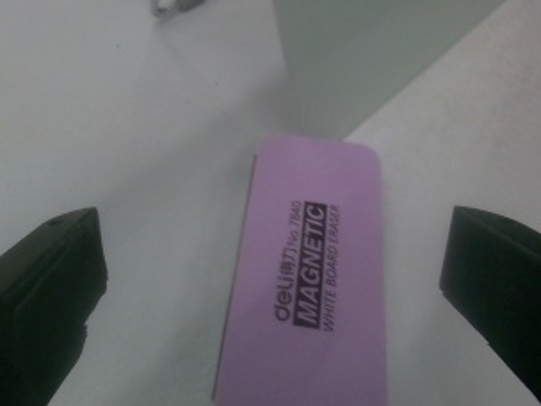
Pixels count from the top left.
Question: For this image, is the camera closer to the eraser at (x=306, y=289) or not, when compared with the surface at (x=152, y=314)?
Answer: yes

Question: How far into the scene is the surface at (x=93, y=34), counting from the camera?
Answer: approximately 22.8 cm

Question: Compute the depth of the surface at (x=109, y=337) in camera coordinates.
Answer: approximately 14.7 cm

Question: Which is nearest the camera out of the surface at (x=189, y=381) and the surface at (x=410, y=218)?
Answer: the surface at (x=189, y=381)

